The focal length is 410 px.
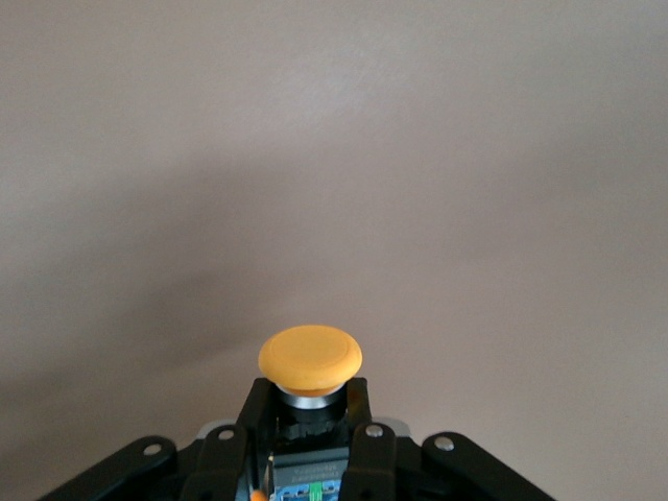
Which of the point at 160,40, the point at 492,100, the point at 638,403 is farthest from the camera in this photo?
the point at 638,403

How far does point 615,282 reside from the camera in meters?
0.473

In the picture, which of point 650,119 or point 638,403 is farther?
point 638,403

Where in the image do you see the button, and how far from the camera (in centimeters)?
[310, 361], 14.6 centimeters

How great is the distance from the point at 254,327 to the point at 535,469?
16.95 inches

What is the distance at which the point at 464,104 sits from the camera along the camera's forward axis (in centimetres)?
38.7

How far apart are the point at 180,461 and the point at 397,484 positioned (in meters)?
0.060

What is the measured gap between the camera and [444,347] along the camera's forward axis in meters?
0.460

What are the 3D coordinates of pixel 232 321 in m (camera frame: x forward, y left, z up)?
(0.411, 0.106, -0.071)

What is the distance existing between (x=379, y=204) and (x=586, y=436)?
0.436 meters

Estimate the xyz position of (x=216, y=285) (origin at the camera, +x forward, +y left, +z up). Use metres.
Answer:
(0.398, 0.118, -0.033)

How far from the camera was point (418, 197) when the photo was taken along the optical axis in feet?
1.330

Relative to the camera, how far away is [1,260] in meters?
0.360

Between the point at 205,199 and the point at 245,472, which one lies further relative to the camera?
the point at 205,199

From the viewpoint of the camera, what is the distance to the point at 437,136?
15.42 inches

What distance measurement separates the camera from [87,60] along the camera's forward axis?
0.329 meters

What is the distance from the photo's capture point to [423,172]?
399 millimetres

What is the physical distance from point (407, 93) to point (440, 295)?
8.33 inches
